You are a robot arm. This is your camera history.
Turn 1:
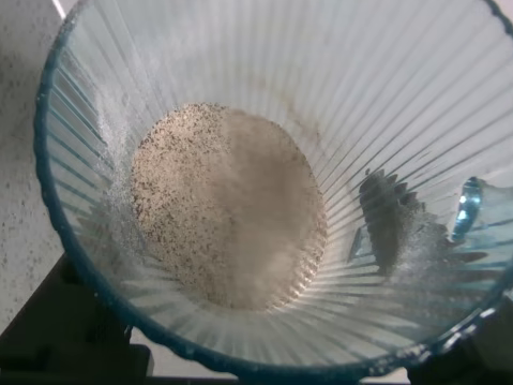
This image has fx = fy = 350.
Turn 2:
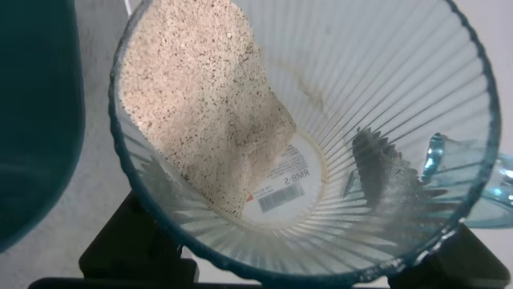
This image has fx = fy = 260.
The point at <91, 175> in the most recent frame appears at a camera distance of 29.1 cm.
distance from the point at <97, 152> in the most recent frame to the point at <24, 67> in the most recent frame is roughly 16.8 cm
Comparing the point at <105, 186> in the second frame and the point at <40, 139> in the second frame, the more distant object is the point at <105, 186> in the second frame.
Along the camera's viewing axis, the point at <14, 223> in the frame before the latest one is 22.7 cm out.
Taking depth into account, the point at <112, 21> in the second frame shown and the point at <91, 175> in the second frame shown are 18.0 cm apart.
